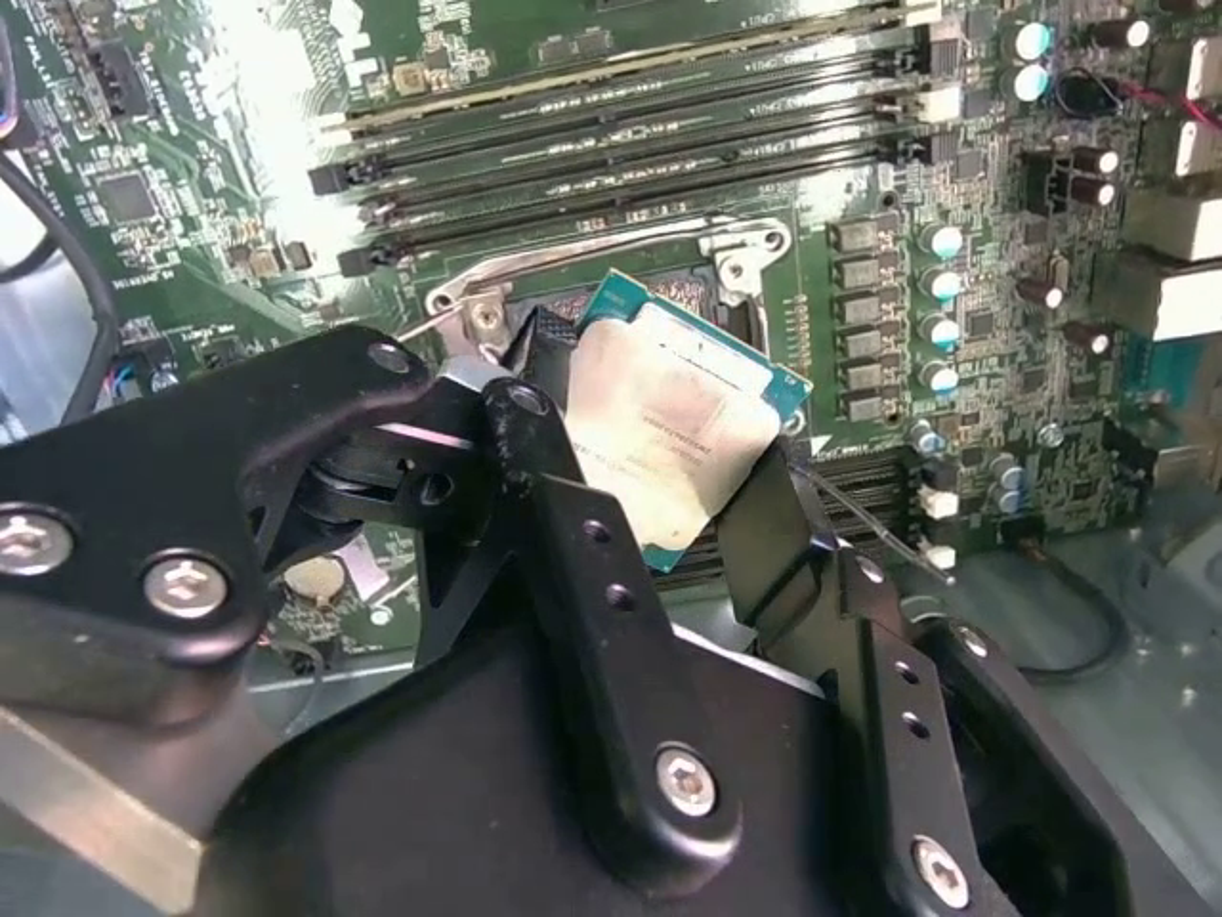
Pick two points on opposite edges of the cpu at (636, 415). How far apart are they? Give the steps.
True size ≈ 4.1 cm
Opposite edges: (572, 375), (742, 482)
Size in the image = √((742 − 572)² + (482 − 375)²) = 201 px
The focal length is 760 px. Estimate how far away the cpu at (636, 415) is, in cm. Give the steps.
Depth = focal length × true size / size in the image = 760 × 4.1 / 201 = 15.5 cm
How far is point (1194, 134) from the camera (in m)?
0.18
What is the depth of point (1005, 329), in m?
0.22
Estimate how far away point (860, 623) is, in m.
0.10
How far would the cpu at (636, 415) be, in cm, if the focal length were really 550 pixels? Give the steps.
Depth = focal length × true size / size in the image = 550 × 4.1 / 201 = 11.2 cm
